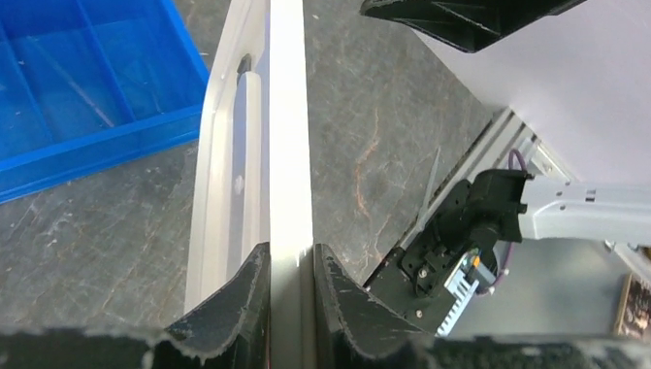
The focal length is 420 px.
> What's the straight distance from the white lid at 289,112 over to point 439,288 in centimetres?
49.6
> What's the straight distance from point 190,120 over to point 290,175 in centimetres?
36.3
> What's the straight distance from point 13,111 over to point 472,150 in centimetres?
65.4
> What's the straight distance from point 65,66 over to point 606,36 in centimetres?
73.5
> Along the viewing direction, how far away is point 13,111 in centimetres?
43.9
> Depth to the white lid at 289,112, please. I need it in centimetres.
15.5
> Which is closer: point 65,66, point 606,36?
point 65,66
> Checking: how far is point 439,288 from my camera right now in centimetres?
58.8
